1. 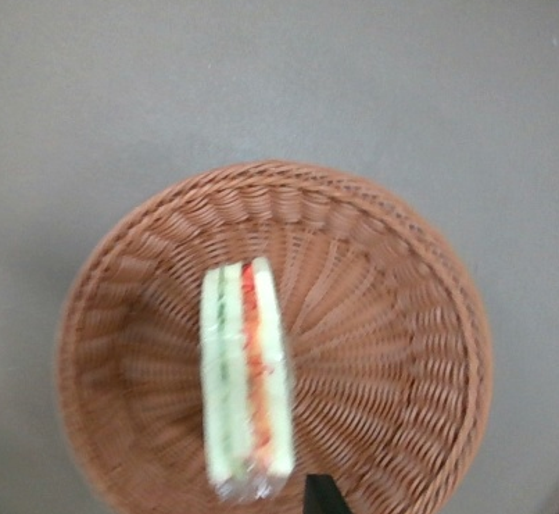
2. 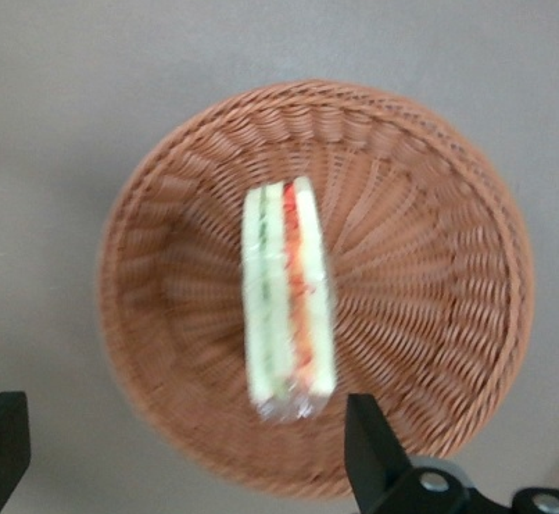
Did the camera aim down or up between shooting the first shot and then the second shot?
Down.

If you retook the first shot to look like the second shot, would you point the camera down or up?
Down.

